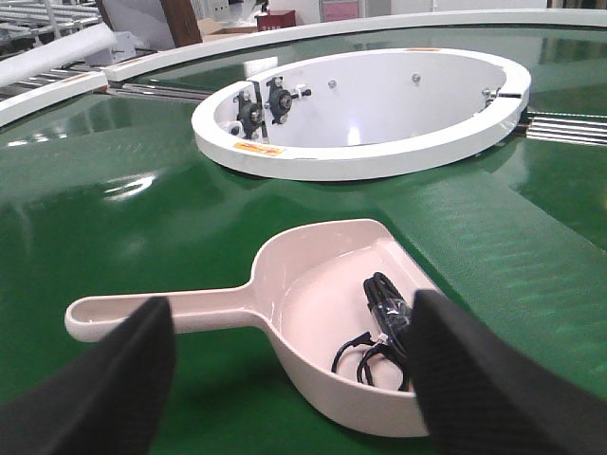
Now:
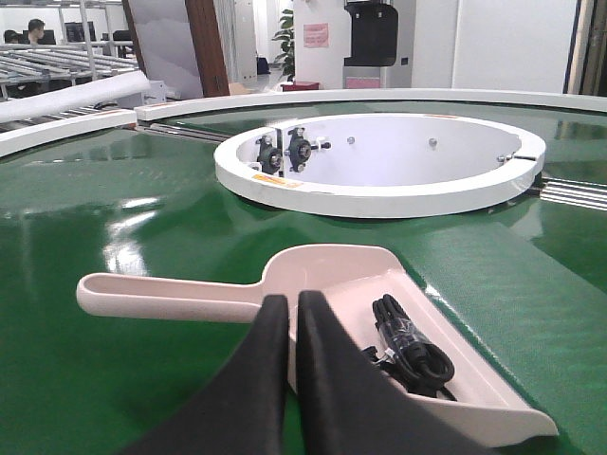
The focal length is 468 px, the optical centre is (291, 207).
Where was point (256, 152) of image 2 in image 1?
[235, 110]
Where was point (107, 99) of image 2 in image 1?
[74, 58]
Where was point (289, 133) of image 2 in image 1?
[267, 84]
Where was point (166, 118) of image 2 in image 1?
[138, 75]
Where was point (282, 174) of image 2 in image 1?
[264, 130]
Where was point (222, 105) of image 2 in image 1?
[194, 55]
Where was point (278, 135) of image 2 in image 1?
[256, 88]
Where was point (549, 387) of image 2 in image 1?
[538, 353]
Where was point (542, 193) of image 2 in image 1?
[529, 131]
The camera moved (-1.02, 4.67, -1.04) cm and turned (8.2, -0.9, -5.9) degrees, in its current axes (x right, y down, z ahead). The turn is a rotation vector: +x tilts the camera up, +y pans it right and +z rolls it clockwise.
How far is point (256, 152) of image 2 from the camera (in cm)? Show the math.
Same point in image 1: (235, 110)
Lens distortion: small
With the camera's turn undone = (235, 110) rotated by (-8.2, 0.9, 5.9) degrees = (250, 174)
Shift in y = 174 − 152 = 22 px
Pixels from centre = 174 − 207 = -33 px
Depth = (focal length × move down − pixels from centre × move ahead) ÷ shift = (468 × 4.67 − (-33) × (-1.04)) ÷ 22 = (2185.56 − 34.32) ÷ 22 = 2151.24 ÷ 22 = 97.8 cm
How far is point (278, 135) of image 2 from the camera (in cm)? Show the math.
Same point in image 1: (256, 88)
Lens distortion: small
With the camera's turn undone = (256, 88) rotated by (-8.2, 0.9, 5.9) degrees = (273, 155)
Shift in y = 155 − 135 = 20 px
Pixels from centre = 155 − 207 = -52 px
Depth = (focal length × move down − pixels from centre × move ahead) ÷ shift = (468 × 4.67 − (-52) × (-1.04)) ÷ 20 = (2185.56 − 54.08) ÷ 20 = 2131.48 ÷ 20 = 106.6 cm
